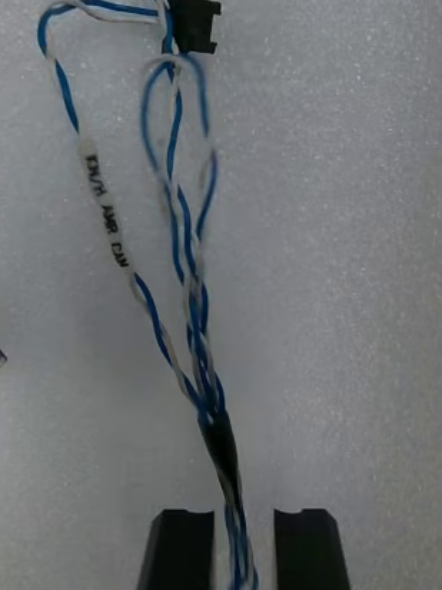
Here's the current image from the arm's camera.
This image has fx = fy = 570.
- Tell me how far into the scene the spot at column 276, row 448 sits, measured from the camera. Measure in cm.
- 13 cm
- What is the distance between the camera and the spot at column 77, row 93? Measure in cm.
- 10 cm
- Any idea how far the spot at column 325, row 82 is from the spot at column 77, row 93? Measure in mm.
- 47 mm
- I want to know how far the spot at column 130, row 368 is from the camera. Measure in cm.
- 13 cm
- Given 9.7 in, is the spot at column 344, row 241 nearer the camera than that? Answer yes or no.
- Yes
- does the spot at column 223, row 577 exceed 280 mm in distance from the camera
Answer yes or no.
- No
